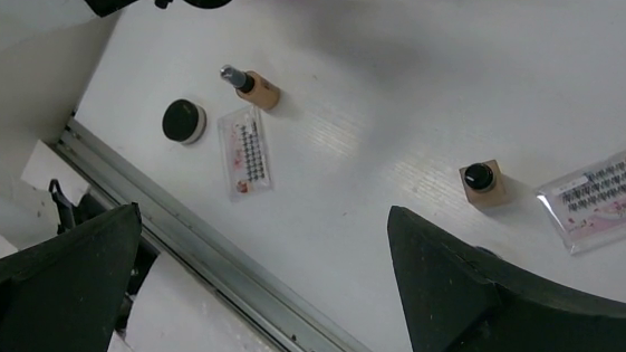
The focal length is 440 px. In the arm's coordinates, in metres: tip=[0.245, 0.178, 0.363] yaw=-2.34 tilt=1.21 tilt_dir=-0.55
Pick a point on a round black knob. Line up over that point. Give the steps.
Round black knob: at (478, 176)
Going straight down, the gripper lands at: (449, 259)
Offset right in the image ≈ 0.046 m
Offset up in the image ≈ 0.061 m
Image right, in the arm's axes = (cos(yaw), sin(yaw)) = (cos(-2.34), sin(-2.34)) = (-0.696, -0.718)
Image up, in the arm's axes = (-sin(yaw), cos(yaw)) = (0.718, -0.696)
Move = offset right × image right + offset up × image up = 0.046 × (-0.696, -0.718) + 0.061 × (0.718, -0.696) = (0.012, -0.075) m
New position = tip + move = (0.245, 0.178) + (0.012, -0.075) = (0.257, 0.103) m
Distance to move = √(0.012² + (-0.075)²) = 0.076 m
Lined up before the move (within 0.02 m)? 0.076 ≥ 0.02, so no
